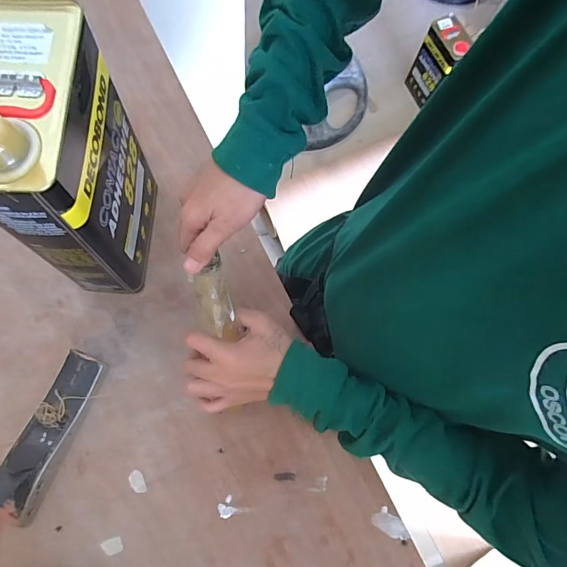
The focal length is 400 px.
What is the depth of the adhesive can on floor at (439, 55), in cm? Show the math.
Opposite edges: (461, 22), (407, 88)
Real size ≈ 31.0 cm
Size in the image = √((461 − 407)² + (88 − 22)²) = 85 px
Distance from the camera = focal length × real size / size in the image = 400 × 31.0 / 85 = 145.9 cm
